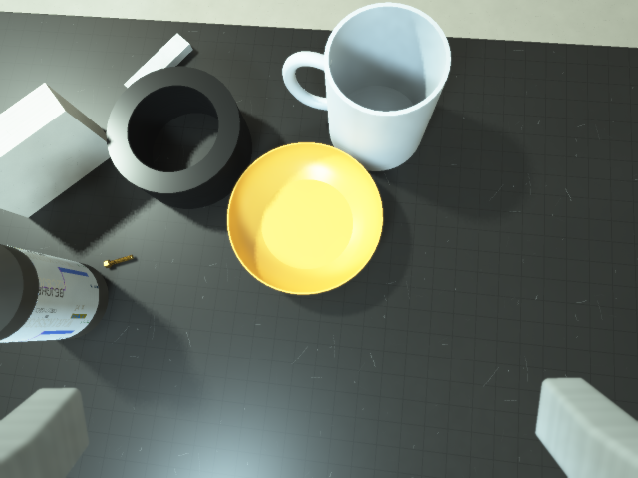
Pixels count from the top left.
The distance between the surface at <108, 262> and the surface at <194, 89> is 0.17 meters.
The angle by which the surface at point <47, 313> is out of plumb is 0 degrees.
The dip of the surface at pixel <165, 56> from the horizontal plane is 0 degrees.
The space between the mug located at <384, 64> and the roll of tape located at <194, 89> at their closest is 0.04 meters.
